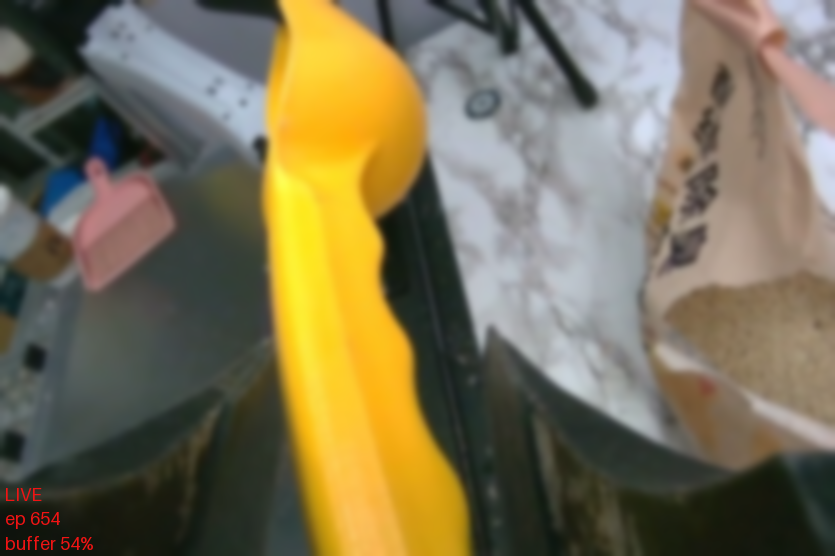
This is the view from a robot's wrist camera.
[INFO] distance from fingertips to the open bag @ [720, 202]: 0.158 m
